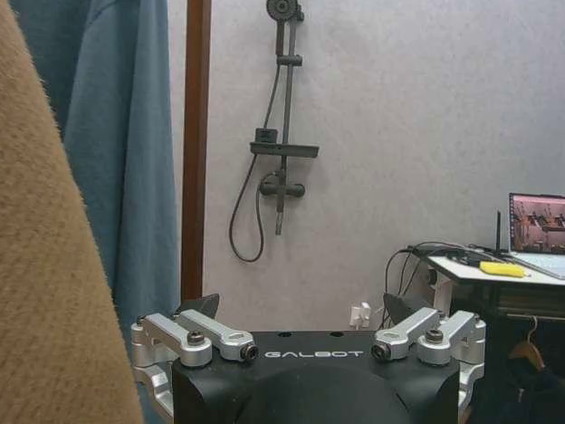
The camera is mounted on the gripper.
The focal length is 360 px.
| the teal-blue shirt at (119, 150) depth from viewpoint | 31.1 centimetres |
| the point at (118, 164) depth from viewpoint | 31.1 centimetres |
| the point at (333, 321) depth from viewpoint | 161.5 centimetres |
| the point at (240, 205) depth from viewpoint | 157.7 centimetres |
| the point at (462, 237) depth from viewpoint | 156.1 centimetres |
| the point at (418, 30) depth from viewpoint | 148.7 centimetres |
